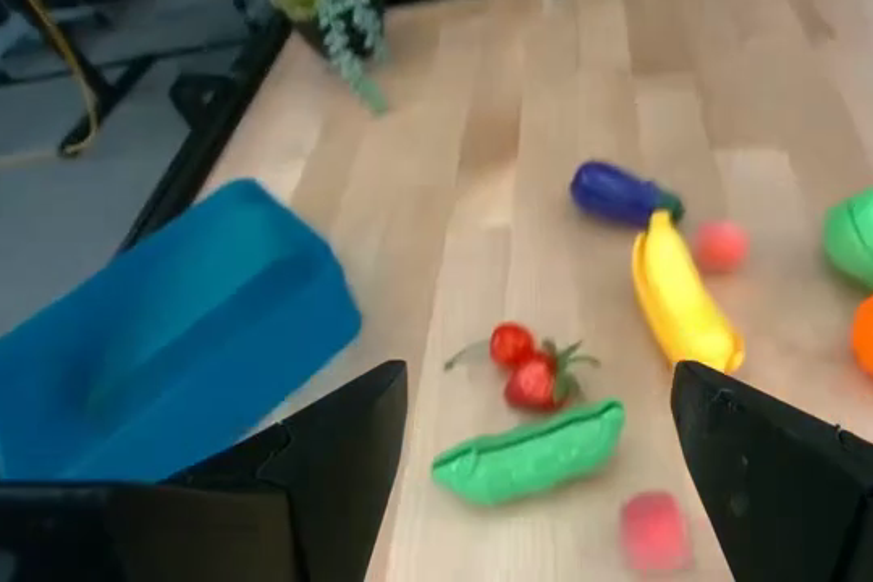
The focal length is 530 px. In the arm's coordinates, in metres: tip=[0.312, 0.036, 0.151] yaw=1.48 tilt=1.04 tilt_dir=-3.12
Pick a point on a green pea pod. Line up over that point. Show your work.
Green pea pod: pixel (500, 468)
Going straight down, the gripper lands at: (591, 557)
Offset right in the picture ≈ -0.035 m
Offset up in the picture ≈ 0.034 m
Picture right, in the arm's axes = (cos(yaw), sin(yaw)) = (cos(1.48), sin(1.48)) = (0.091, 0.996)
Picture up, in the arm's axes = (-sin(yaw), cos(yaw)) = (-0.996, 0.091)
Move = offset right × picture right + offset up × picture up = -0.035 × (0.091, 0.996) + 0.034 × (-0.996, 0.091) = (-0.037, -0.032) m
New position = tip + move = (0.312, 0.036) + (-0.037, -0.032) = (0.275, 0.004) m
Length of the move = √((-0.037)² + (-0.032)²) = 0.049 m
Already lined up (within 0.02 m)? 0.049 ≥ 0.02, so no
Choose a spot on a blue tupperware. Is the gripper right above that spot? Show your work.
Blue tupperware: pixel (138, 377)
Going straight down, the gripper lands at: (591, 557)
Offset right in the picture ≈ -0.285 m
Offset up in the picture ≈ 0.121 m
Picture right, in the arm's axes = (cos(yaw), sin(yaw)) = (cos(1.48), sin(1.48)) = (0.091, 0.996)
Picture up, in the arm's axes = (-sin(yaw), cos(yaw)) = (-0.996, 0.091)
Move = offset right × picture right + offset up × picture up = -0.285 × (0.091, 0.996) + 0.121 × (-0.996, 0.091) = (-0.146, -0.273) m
New position = tip + move = (0.312, 0.036) + (-0.146, -0.273) = (0.166, -0.237) m
Length of the move = √((-0.146)² + (-0.273)²) = 0.310 m
Lined up (within 0.02 m)? 0.310 ≥ 0.02, so no
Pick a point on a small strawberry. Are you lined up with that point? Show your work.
Small strawberry: pixel (544, 387)
Going straight down, the gripper lands at: (591, 557)
Offset right in the picture ≈ -0.014 m
Offset up in the picture ≈ 0.073 m
Picture right, in the arm's axes = (cos(yaw), sin(yaw)) = (cos(1.48), sin(1.48)) = (0.091, 0.996)
Picture up, in the arm's axes = (-sin(yaw), cos(yaw)) = (-0.996, 0.091)
Move = offset right × picture right + offset up × picture up = -0.014 × (0.091, 0.996) + 0.073 × (-0.996, 0.091) = (-0.074, -0.007) m
New position = tip + move = (0.312, 0.036) + (-0.074, -0.007) = (0.238, 0.029) m
Length of the move = √((-0.074)² + (-0.007)²) = 0.074 m
Lined up (within 0.02 m)? 0.074 ≥ 0.02, so no
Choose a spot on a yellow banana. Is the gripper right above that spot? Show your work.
Yellow banana: pixel (694, 332)
Going straight down, the gripper lands at: (591, 557)
Offset right in the picture ≈ 0.060 m
Offset up in the picture ≈ 0.089 m
Picture right, in the arm's axes = (cos(yaw), sin(yaw)) = (cos(1.48), sin(1.48)) = (0.091, 0.996)
Picture up, in the arm's axes = (-sin(yaw), cos(yaw)) = (-0.996, 0.091)
Move = offset right × picture right + offset up × picture up = 0.060 × (0.091, 0.996) + 0.089 × (-0.996, 0.091) = (-0.083, 0.068) m
New position = tip + move = (0.312, 0.036) + (-0.083, 0.068) = (0.229, 0.104) m
Length of the move = √((-0.083)² + 0.068²) = 0.107 m
Lined up (within 0.02 m)? 0.107 ≥ 0.02, so no
